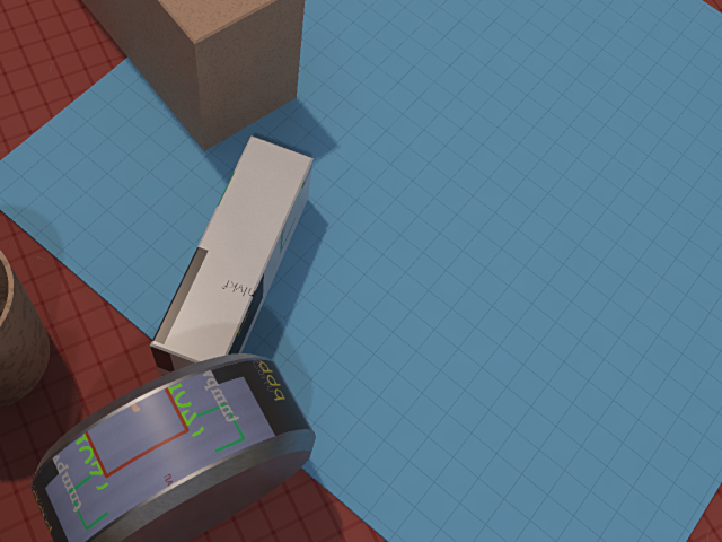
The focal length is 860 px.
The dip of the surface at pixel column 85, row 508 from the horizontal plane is 40°.
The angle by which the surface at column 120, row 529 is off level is 52°.
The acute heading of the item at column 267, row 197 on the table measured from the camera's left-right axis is 71°.
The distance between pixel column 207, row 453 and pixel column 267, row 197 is 4.7 inches.
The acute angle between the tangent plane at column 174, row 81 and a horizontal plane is 90°.
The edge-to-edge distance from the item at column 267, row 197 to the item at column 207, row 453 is 0.3 inches.
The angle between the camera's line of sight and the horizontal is 65°.
